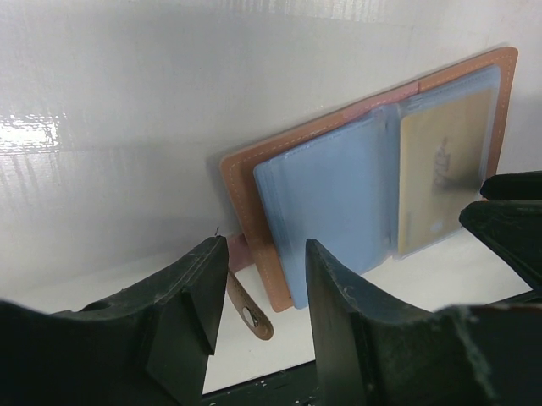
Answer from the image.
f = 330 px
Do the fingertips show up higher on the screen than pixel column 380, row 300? Yes.
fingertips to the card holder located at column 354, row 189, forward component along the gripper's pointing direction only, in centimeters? About 2.9 cm along the axis.
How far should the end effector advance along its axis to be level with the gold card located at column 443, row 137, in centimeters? About 5.3 cm.
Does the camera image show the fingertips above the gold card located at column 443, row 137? No.
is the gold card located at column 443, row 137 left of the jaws no
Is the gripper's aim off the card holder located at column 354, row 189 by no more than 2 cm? no
